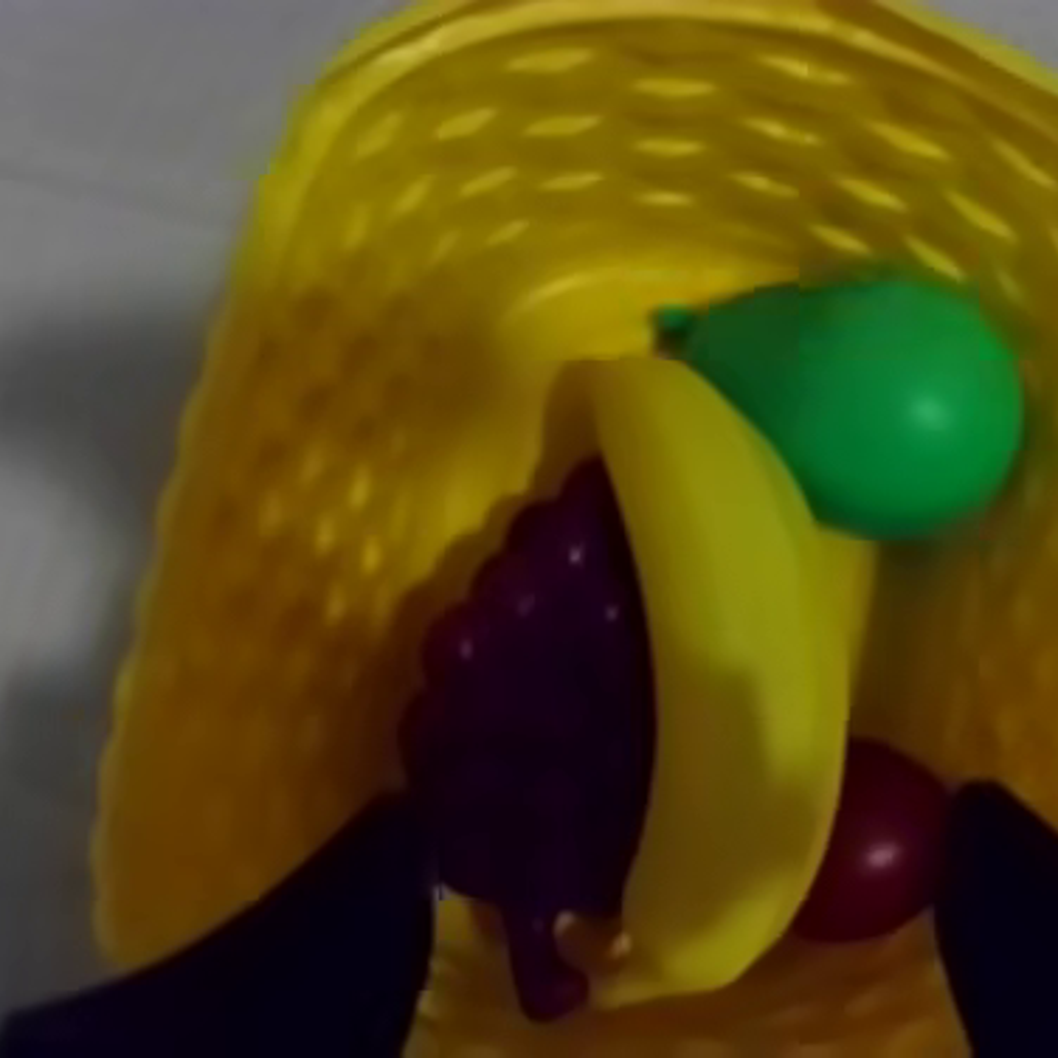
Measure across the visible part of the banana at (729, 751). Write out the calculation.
Actual span ≈ 12.5 cm
Opposite edges: (723, 402), (733, 981)
Span in the image = √((733 - 723)² + (981 - 402)²) = 579 px
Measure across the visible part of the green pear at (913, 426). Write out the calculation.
Actual span ≈ 7.2 cm
Opposite edges: (787, 285), (984, 505)
Span in the image = √((984 - 787)² + (505 - 285)²) = 295 px
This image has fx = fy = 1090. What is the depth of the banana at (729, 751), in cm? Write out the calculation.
Distance from the camera = focal length · actual span / span in the image = 1090 · 12.5 / 579 = 23.5 cm
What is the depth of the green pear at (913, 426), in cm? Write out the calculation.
Distance from the camera = focal length · actual span / span in the image = 1090 · 7.2 / 295 = 26.6 cm
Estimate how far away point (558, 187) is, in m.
0.263
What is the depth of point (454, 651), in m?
0.234
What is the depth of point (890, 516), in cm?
25.0
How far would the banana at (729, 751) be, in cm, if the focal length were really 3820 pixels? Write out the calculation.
Distance from the camera = focal length · actual span / span in the image = 3820 · 12.5 / 579 = 82.5 cm
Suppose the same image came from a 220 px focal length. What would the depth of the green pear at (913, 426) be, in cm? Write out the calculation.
Distance from the camera = focal length · actual span / span in the image = 220 · 7.2 / 295 = 5.4 cm
